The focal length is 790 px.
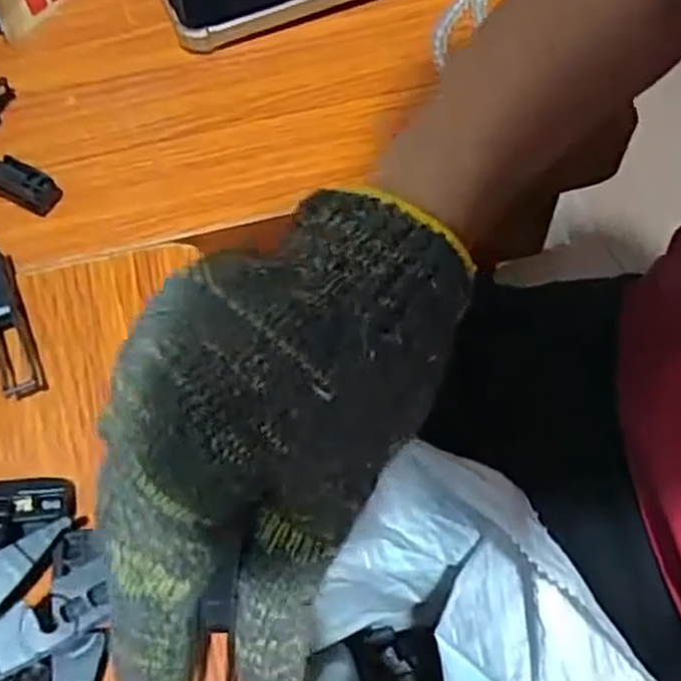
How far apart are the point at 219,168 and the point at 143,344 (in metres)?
0.15

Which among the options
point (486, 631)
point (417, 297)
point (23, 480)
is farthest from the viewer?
point (486, 631)

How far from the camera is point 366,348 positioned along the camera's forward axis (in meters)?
0.20

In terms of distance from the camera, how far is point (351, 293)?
0.21m

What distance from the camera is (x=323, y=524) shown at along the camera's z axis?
8.44 inches

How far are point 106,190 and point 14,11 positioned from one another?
0.393 feet

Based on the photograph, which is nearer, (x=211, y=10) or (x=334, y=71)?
(x=334, y=71)

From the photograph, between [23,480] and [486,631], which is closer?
[23,480]

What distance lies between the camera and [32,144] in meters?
0.35

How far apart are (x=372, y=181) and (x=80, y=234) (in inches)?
4.99

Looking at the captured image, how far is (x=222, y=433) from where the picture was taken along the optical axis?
0.19 meters

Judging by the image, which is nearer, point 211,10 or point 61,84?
point 61,84

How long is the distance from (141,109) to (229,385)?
21.9 centimetres

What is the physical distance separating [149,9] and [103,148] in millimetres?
98

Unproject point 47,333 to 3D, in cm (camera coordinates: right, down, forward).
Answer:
(-11.4, -0.3, 30.7)

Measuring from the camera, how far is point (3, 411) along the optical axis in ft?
0.95

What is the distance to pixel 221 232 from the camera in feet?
1.09

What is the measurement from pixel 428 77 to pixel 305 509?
239mm

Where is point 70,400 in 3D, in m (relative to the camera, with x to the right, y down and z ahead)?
(-0.100, 0.022, 0.295)

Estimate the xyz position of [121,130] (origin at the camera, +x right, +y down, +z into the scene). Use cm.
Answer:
(-10.2, -9.7, 36.0)

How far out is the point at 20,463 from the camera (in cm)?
28.0

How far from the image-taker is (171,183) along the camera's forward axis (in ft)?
1.13

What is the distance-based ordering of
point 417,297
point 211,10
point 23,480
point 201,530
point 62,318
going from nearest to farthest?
point 201,530
point 417,297
point 23,480
point 62,318
point 211,10
